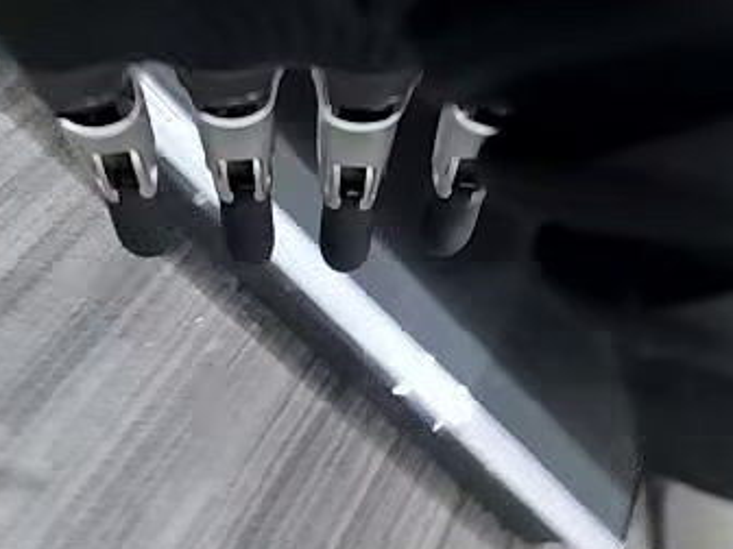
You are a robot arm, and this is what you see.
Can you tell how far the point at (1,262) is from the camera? Estimated at 25.0 inches.
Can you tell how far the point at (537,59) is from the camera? Estimated at 2.3 inches.
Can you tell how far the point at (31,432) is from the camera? Estimated at 23.4 inches.
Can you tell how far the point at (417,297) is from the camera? Estimated at 27.5 inches.
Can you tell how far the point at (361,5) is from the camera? Estimated at 2.9 inches.
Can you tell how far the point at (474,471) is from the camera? Estimated at 29.6 inches.
